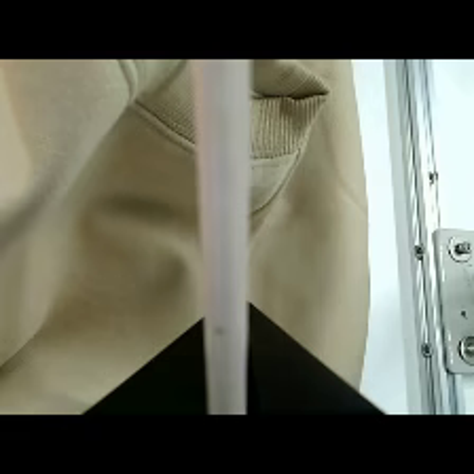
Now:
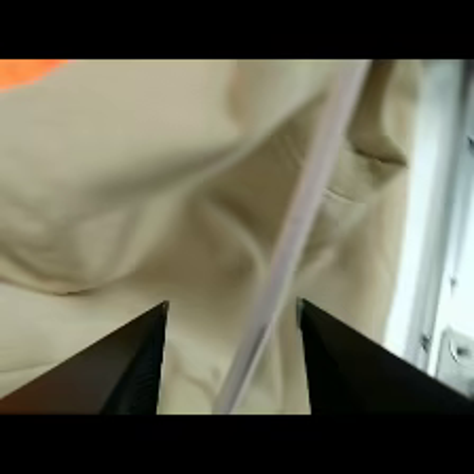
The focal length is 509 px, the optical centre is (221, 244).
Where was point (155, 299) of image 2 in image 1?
[95, 341]
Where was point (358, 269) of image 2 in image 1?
[319, 214]
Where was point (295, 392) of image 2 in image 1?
hidden
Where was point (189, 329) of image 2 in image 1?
[146, 359]
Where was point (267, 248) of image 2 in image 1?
[200, 239]
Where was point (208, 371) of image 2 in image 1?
hidden
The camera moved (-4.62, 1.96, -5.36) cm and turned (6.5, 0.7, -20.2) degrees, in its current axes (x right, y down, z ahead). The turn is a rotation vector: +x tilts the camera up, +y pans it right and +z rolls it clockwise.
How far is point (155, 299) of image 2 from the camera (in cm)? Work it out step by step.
In image 1: (95, 341)
Lens distortion: small
Corrected for the turn = (95, 341) rotated by (-6.5, -0.7, 20.2) degrees = (49, 349)
Disparity in x = 49 − 155 = -106 px
Pixels from centre = 49 − 221 = -172 px
Depth = (focal length × move right − pixels from centre × move ahead) / disparity = (509 × (-4.62) − (-172) × (-5.36)) / (-106) = (-2351.58 − 921.92) / (-106) = -3273.5 / (-106) = 30.9 cm
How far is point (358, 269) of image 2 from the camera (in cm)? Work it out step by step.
In image 1: (319, 214)
Lens distortion: small
Corrected for the turn = (319, 214) rotated by (-6.5, -0.7, 20.2) degrees = (307, 305)
Disparity in x = 307 − 358 = -51 px
Pixels from centre = 307 − 221 = 86 px
Depth = (focal length × move right − pixels from centre × move ahead) / disparity = (509 × (-4.62) − 86 × (-5.36)) / (-51) = (-2351.58 − (-460.96)) / (-51) = -1890.62 / (-51) = 37.1 cm
